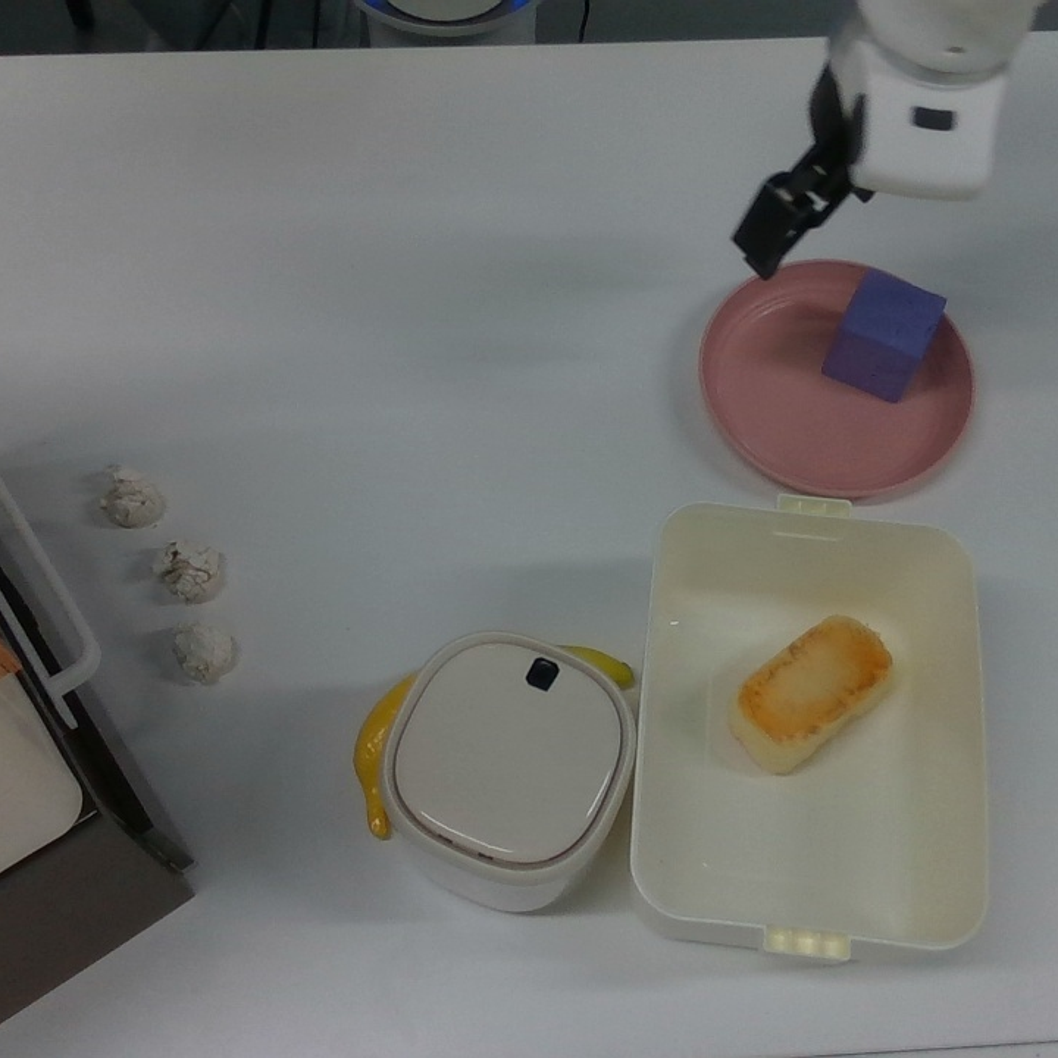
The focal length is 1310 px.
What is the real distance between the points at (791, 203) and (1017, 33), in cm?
15.0
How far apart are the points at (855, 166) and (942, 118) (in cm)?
4.6
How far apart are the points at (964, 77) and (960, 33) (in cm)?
3.0
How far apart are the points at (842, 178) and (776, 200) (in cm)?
4.6
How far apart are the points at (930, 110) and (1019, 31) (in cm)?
5.2
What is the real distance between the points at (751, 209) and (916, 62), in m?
0.147
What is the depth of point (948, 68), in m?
0.625
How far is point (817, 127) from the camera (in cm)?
71.9
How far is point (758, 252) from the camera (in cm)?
76.8
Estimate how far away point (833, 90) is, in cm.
69.2
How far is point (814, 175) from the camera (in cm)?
74.0
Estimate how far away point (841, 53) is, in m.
0.660
